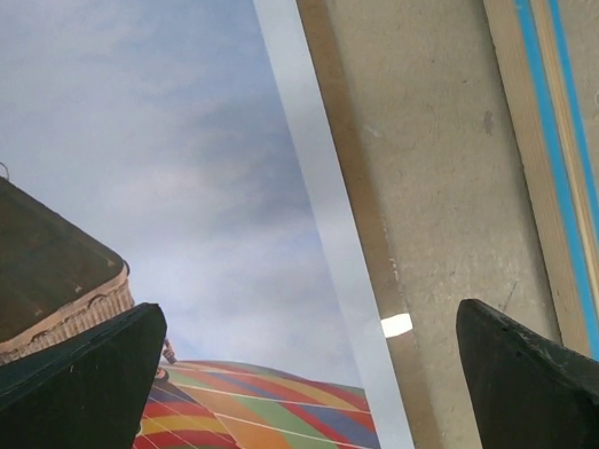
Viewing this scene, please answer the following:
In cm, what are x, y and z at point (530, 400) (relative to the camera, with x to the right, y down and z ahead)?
(4.5, 3.4, 9.2)

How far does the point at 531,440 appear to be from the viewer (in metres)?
0.09

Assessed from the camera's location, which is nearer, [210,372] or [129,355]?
[129,355]

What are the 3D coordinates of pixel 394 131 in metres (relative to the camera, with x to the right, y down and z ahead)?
(0.043, -0.042, 0.218)

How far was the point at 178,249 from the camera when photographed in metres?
0.23

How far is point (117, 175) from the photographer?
21.8 cm

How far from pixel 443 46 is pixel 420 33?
1.2cm

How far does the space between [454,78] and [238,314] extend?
0.14 metres

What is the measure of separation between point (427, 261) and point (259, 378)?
99mm

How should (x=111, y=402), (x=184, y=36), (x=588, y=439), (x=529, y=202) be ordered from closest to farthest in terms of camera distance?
(x=588, y=439)
(x=111, y=402)
(x=184, y=36)
(x=529, y=202)

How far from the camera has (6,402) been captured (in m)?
0.08

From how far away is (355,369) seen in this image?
0.789 ft

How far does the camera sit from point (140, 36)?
0.21 metres

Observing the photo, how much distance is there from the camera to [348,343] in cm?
23.8

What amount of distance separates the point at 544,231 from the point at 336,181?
0.345 ft

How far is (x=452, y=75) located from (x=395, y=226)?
72 mm

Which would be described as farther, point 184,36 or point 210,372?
point 210,372

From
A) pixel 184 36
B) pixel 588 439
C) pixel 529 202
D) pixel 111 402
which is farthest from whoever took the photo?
pixel 529 202

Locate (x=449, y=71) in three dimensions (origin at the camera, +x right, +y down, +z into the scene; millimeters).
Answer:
(66, -67, 213)

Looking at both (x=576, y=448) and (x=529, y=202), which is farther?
(x=529, y=202)

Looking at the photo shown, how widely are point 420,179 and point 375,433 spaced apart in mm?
131

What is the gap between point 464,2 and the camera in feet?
0.68

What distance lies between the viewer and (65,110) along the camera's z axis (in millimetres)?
212
